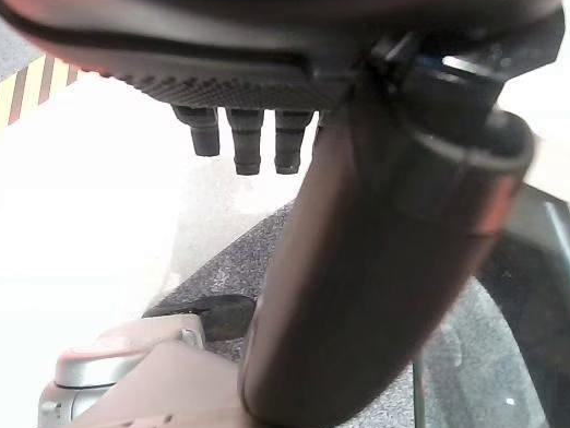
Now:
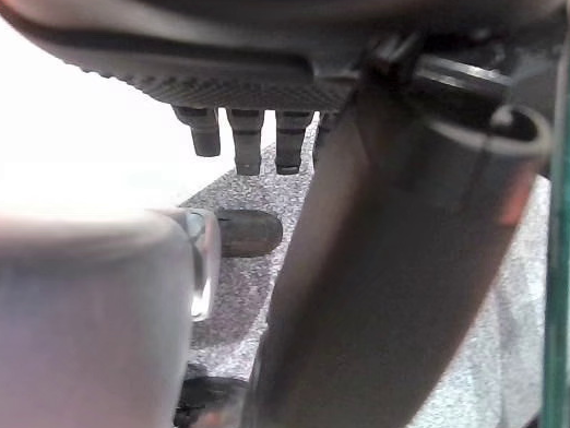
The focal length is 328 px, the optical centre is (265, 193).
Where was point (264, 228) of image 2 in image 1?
[241, 312]
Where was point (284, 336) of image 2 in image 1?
on the gripper
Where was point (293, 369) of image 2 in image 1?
on the gripper
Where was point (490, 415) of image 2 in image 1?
out of view
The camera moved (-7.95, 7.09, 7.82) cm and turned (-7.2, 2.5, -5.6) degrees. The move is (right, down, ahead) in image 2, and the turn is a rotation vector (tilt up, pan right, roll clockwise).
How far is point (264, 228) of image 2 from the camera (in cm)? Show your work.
In image 1: (241, 312)
Lens distortion: small
Corrected for the turn = (241, 312) rotated by (7.2, -2.5, 5.6) degrees = (218, 264)
Shift in x = 218 − 264 = -46 px
Pixels from centre = 218 − 265 = -47 px
Depth = (focal length × move right − pixels from centre × move ahead) ÷ shift = (328 × (-7.95) − (-47) × 7.82) ÷ (-46) = (-2607.6 − (-367.54)) ÷ (-46) = -2240.06 ÷ (-46) = 48.7 cm
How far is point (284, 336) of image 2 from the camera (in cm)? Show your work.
In image 1: it moves with the camera, so can't triangulate
Depth ≈ 10.2 cm
